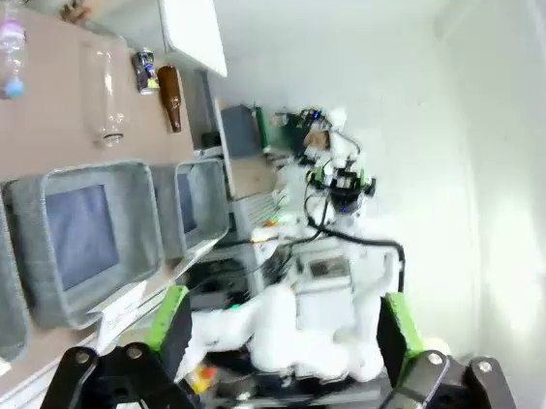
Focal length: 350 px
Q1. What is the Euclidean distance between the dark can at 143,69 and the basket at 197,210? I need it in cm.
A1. 43.9 centimeters

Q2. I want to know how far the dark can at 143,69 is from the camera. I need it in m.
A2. 0.793 meters

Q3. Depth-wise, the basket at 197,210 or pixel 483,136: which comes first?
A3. The basket at 197,210

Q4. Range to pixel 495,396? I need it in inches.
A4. 2.8 inches

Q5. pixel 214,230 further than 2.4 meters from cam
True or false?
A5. False

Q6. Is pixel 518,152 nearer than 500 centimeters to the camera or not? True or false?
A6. True

